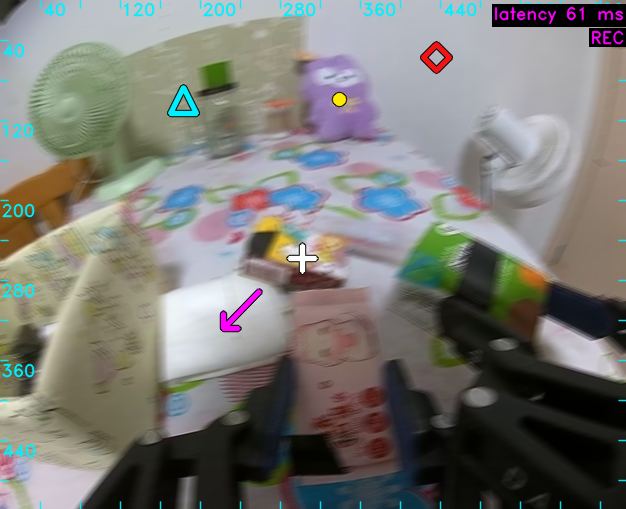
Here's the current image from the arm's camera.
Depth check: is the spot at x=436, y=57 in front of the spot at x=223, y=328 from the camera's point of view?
nope
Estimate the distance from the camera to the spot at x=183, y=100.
~53.8 cm
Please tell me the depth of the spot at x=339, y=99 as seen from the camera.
~49.0 cm
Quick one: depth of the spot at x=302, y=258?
~20.3 cm
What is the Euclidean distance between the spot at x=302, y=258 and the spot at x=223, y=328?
~7.3 cm
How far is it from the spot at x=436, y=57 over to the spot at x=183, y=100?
~60.6 cm
